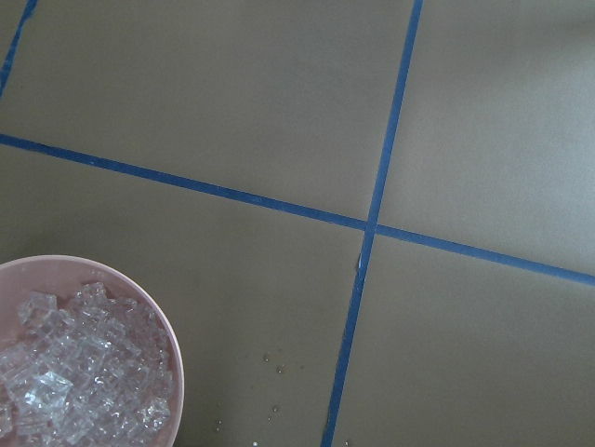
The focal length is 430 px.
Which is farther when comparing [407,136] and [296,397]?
[407,136]

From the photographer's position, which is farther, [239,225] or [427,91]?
[427,91]

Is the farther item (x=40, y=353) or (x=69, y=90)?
(x=69, y=90)

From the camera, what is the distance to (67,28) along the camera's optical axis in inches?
17.78

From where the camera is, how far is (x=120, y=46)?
454 millimetres

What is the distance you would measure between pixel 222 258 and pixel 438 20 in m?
0.362

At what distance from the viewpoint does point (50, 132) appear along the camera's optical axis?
1.424 feet

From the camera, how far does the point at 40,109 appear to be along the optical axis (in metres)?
0.436

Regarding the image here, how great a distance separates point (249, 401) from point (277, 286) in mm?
113

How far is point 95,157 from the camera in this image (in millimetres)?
434

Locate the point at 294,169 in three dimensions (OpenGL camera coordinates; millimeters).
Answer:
(-4, 54, -449)

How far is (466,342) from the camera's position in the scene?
438mm

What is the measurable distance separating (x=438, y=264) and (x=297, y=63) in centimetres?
26.2

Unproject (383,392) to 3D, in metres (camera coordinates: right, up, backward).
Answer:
(0.085, -0.168, -0.423)

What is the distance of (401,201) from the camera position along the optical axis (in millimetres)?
454

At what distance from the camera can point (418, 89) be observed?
18.70 inches

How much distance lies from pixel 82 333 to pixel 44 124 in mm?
217

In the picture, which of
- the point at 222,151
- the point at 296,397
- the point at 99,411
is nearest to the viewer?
the point at 99,411

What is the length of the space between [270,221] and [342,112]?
0.468 ft

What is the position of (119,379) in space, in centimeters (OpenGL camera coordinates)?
(-15.4, -13.6, -36.9)

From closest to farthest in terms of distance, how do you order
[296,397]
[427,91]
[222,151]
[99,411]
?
[99,411], [296,397], [222,151], [427,91]

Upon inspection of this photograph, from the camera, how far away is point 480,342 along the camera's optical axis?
1.440 feet

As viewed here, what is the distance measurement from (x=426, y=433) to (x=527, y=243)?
0.223 meters
